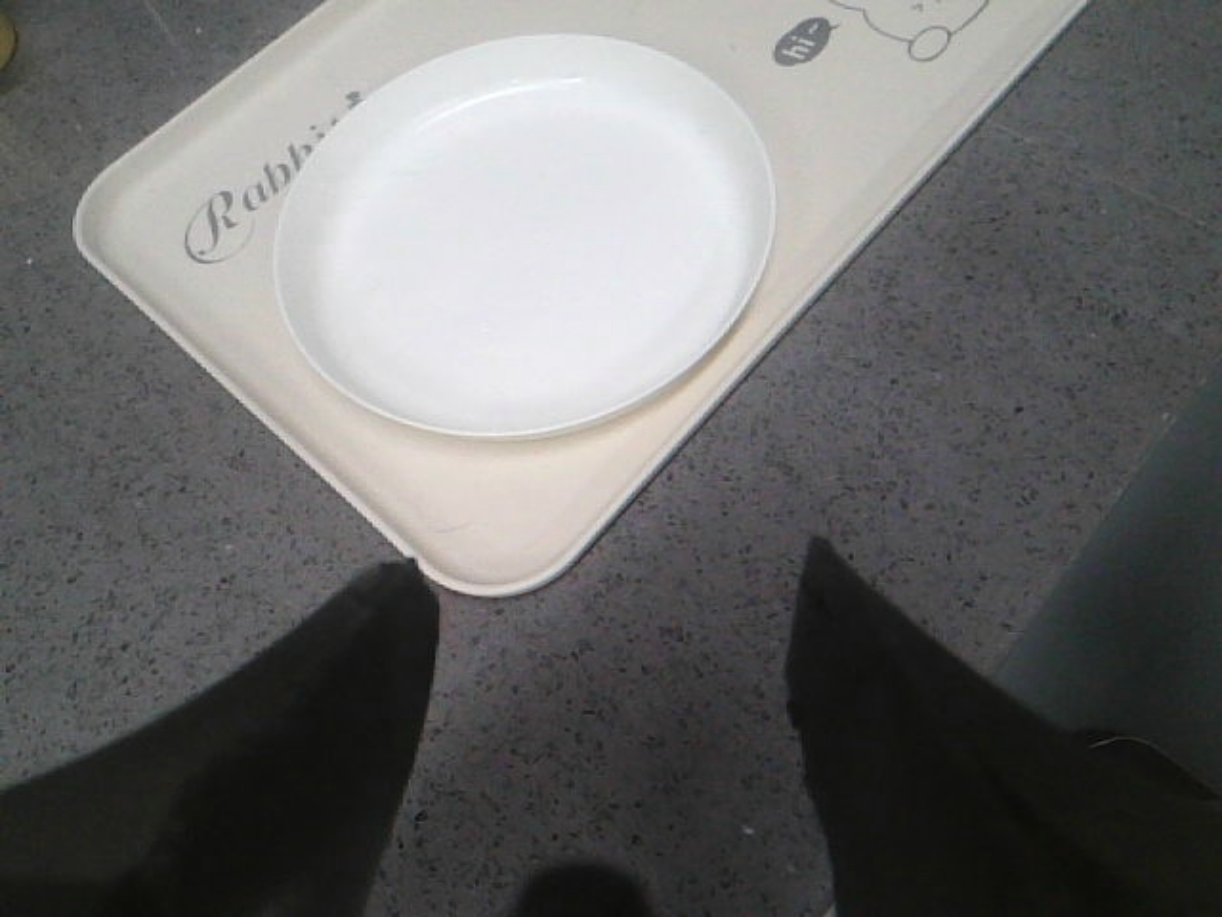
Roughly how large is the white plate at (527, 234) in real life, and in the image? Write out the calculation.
Real span ≈ 18.4 cm
Opposite edges: (279, 298), (769, 175)
Apparent span = √((769 − 279)² + (298 − 175)²) = 505 px
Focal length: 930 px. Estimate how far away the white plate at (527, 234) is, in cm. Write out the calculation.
Depth = focal length × real span ÷ apparent span = 930 × 18.4 ÷ 505 = 33.9 cm
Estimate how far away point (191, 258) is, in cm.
37.9
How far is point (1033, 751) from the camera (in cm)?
7.7
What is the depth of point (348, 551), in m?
0.312
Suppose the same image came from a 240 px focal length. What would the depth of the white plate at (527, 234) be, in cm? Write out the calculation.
Depth = focal length × real span ÷ apparent span = 240 × 18.4 ÷ 505 = 8.7 cm
